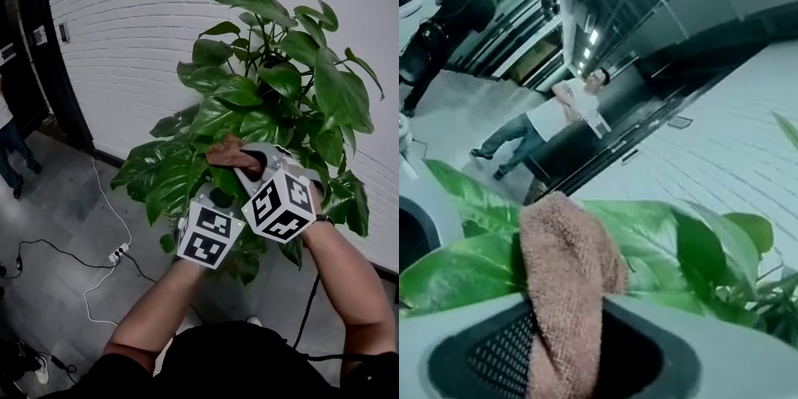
<question>Which object, the cloth @ <565, 276> or the surface at <521, 168>, has more distance to the camera?</question>
<answer>the surface at <521, 168></answer>
<question>From where this photo was taken, how far away is the surface at <576, 225>, in m?</question>
<answer>0.10 m</answer>
<question>From where this photo was taken, how far away is the surface at <504, 133>, in m?</question>
<answer>2.11 m</answer>
<question>Not the pixel distance, the real one: how far is the cloth @ <565, 276> from the surface at <475, 56>, in m?</question>
<answer>4.49 m</answer>
